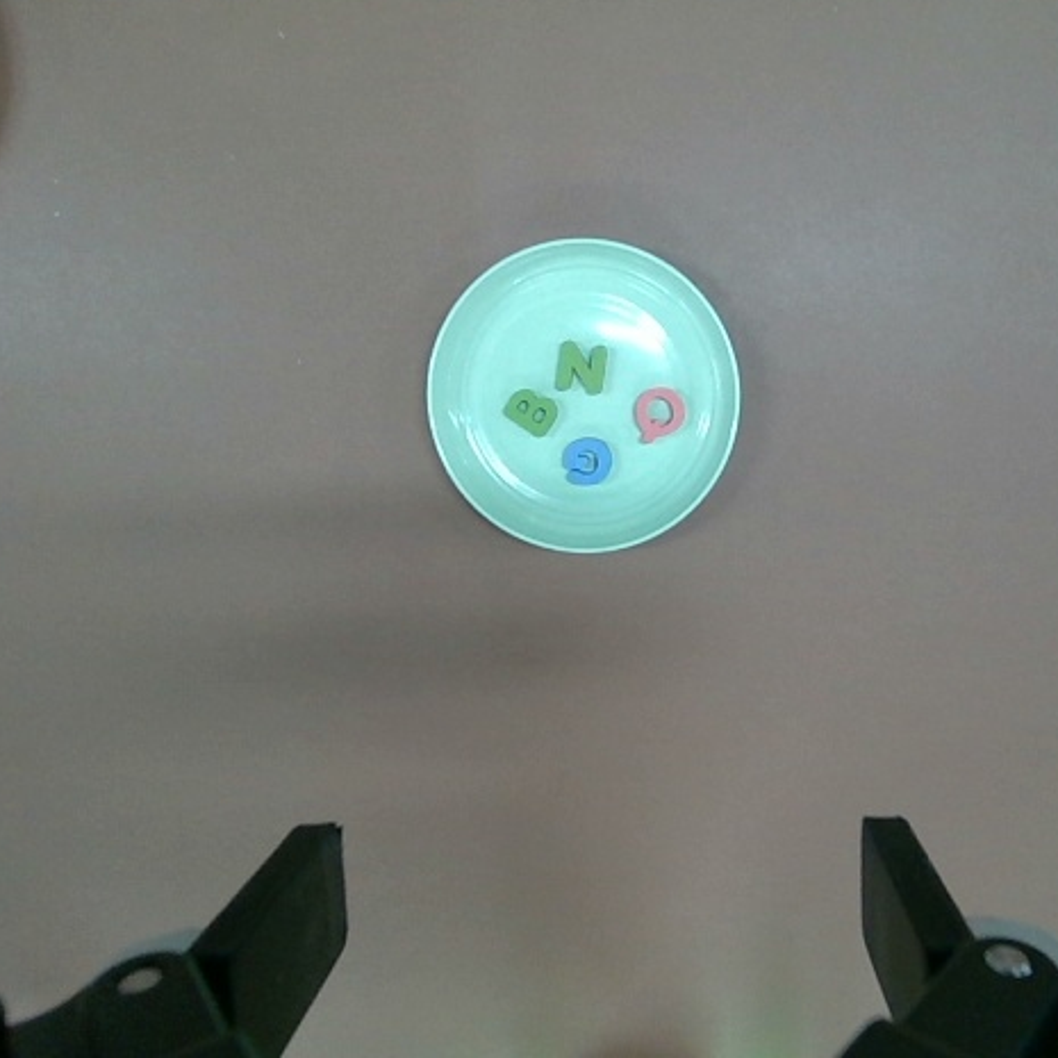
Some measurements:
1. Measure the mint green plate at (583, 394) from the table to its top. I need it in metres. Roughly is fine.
I'd say 0.02m.
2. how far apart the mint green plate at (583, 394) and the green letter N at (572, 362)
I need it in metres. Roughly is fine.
I'd say 0.02m.
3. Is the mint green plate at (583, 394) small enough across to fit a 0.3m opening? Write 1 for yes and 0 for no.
1
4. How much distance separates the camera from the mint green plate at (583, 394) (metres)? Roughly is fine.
About 0.58m.
